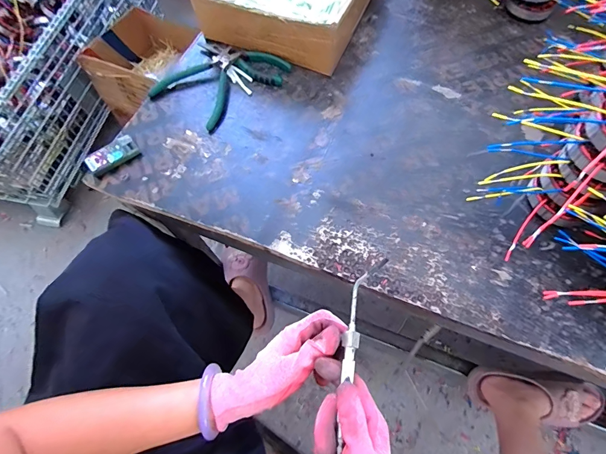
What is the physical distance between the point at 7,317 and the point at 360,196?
3.491 ft

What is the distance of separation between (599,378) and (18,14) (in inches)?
69.80

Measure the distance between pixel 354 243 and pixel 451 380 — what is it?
24.83 inches

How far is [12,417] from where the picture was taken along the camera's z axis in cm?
33.7

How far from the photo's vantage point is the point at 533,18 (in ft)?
2.048

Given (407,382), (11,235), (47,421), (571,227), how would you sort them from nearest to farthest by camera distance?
1. (47,421)
2. (571,227)
3. (407,382)
4. (11,235)

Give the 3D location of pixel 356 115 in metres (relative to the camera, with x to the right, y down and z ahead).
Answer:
(0.085, -0.173, 0.547)

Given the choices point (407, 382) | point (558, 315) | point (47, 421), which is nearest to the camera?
point (47, 421)

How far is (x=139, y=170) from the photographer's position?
0.521 meters

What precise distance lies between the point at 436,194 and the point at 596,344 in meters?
0.257

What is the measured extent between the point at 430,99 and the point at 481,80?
10.3cm

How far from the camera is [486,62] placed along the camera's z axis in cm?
58.7

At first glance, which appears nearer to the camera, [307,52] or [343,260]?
[343,260]

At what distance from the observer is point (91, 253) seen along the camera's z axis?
1.416 ft

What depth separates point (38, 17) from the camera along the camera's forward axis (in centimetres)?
124.2

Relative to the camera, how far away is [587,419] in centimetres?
64.1

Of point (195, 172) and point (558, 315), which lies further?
point (195, 172)

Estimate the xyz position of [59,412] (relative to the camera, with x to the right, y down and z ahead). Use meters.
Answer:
(-0.220, 0.169, 0.347)

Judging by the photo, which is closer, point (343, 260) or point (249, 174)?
point (343, 260)

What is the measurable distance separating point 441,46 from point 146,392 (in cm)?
67.1

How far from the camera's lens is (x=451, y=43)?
61.1cm

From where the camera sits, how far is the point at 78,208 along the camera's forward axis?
1170 mm

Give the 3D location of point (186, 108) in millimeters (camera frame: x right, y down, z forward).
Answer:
(-176, -182, 562)
